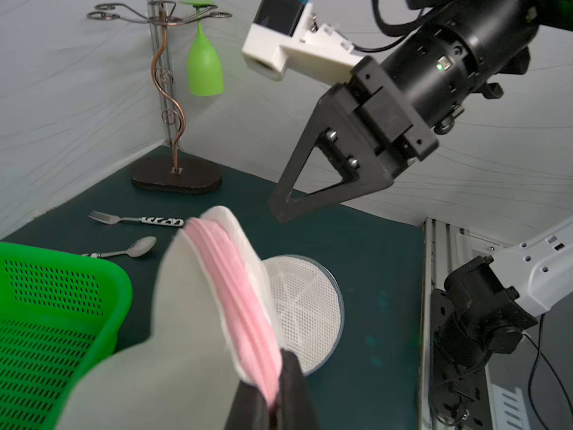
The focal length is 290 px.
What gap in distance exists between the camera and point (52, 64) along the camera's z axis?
51.4 cm

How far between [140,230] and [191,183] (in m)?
0.158

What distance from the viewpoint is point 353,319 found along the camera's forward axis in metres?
0.473

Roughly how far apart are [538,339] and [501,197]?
0.844 feet

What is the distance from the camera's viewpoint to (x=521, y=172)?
575 millimetres

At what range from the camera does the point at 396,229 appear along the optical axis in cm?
65.2

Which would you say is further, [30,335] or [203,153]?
[203,153]

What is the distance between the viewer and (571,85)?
48.2 cm

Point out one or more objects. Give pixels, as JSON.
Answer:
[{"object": "pink zipper band", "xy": [231, 276]}]

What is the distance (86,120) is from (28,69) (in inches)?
5.50

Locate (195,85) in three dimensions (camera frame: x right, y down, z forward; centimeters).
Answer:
(-20.7, -27.4, 63.4)

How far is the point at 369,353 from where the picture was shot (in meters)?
0.435

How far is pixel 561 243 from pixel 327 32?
0.338 m

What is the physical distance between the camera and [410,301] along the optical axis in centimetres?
51.3

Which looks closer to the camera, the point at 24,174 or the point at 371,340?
the point at 371,340

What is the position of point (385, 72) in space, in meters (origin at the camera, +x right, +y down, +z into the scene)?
(0.054, -0.074, 0.159)

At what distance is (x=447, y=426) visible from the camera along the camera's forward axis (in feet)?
1.240

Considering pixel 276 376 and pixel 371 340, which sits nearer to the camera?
pixel 276 376
